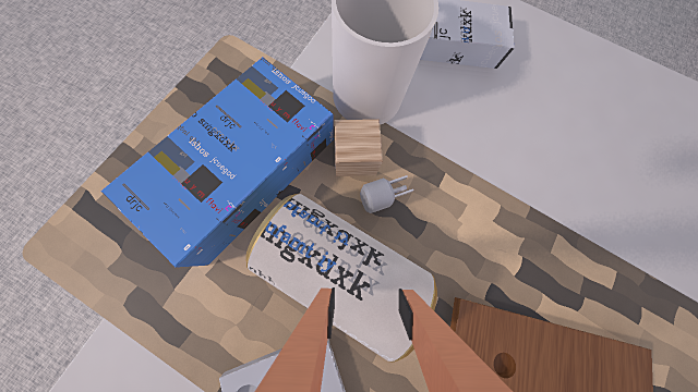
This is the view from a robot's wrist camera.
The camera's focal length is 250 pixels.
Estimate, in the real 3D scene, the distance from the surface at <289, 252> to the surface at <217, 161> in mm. 91
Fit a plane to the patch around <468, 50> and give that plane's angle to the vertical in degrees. 0
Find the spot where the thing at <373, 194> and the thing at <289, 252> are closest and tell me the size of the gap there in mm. 21
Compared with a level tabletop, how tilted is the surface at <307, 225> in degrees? 25
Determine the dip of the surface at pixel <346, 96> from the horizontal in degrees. 90
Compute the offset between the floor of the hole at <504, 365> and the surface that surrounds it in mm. 9
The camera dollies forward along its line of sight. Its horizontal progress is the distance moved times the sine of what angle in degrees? 14
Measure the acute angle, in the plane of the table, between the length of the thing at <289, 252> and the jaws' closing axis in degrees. 30
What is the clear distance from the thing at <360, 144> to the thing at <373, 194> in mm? 11
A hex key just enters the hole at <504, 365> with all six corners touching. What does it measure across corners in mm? 18
